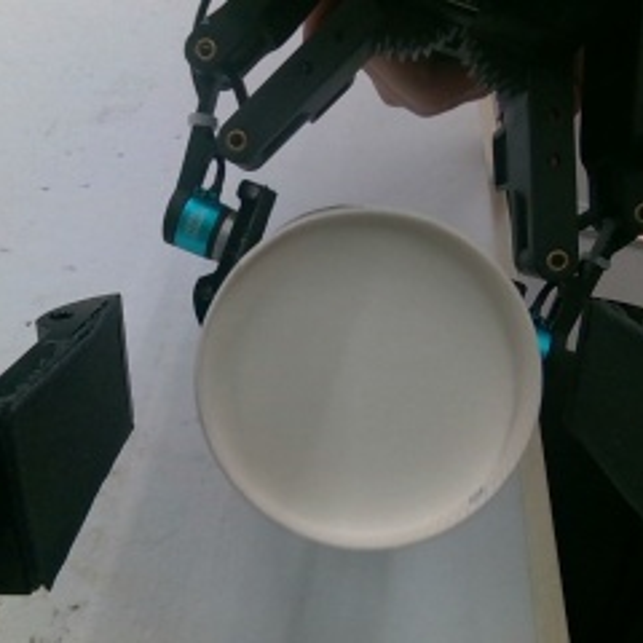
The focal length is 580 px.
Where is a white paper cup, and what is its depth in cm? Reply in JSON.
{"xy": [371, 368], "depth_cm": 9.7}
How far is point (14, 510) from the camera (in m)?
0.069
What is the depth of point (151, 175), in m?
0.296
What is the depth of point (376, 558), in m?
0.193
